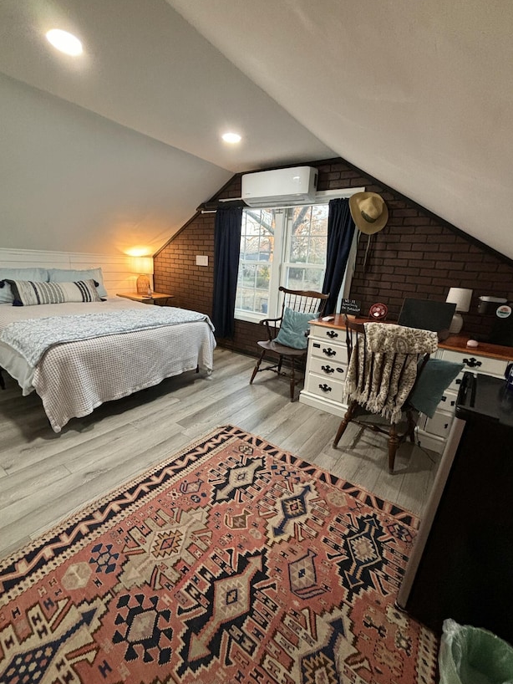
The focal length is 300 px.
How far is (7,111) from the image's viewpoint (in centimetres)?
220

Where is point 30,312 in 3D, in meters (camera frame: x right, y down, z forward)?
(-2.28, -0.29, 2.96)

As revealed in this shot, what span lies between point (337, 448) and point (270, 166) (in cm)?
307

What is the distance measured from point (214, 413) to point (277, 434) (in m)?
0.60

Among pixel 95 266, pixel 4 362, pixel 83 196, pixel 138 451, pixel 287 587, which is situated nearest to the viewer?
pixel 287 587

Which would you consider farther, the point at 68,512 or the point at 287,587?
the point at 68,512

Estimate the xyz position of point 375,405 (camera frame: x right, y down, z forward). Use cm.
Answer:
(78, 42, 193)

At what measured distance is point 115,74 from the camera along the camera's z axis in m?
1.83

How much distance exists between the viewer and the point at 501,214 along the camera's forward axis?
4.44 ft

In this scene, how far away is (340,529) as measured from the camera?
61.0 inches

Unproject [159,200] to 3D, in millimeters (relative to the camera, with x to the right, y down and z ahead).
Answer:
(-1236, -1793, 3782)

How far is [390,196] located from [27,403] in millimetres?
3764

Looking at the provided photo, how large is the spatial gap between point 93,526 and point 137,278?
4.12m

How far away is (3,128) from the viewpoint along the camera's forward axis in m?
2.31

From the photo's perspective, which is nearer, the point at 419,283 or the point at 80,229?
the point at 419,283

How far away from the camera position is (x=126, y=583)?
1229 mm

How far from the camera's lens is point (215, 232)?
4.02 meters

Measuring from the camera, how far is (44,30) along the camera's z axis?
152cm

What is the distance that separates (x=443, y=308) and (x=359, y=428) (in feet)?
3.79

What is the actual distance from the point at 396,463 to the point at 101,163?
12.3 feet

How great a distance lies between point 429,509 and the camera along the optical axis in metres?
1.06

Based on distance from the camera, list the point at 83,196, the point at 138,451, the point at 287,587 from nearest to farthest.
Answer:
the point at 287,587 → the point at 138,451 → the point at 83,196

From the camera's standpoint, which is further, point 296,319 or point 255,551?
point 296,319
